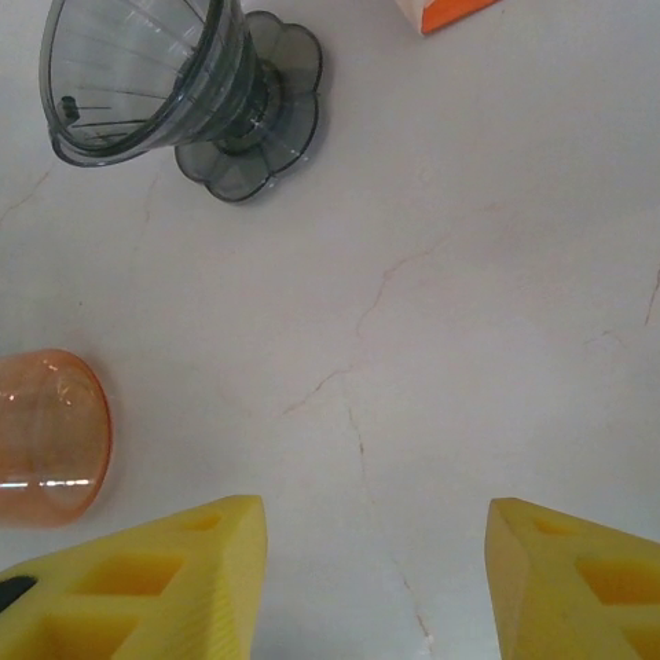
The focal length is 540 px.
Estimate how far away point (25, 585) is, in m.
0.062
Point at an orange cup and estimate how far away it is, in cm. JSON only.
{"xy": [21, 437], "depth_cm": 27.0}
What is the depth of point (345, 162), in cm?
25.2
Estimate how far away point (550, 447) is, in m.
0.198
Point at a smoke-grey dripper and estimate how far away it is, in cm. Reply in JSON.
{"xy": [138, 69], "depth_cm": 24.9}
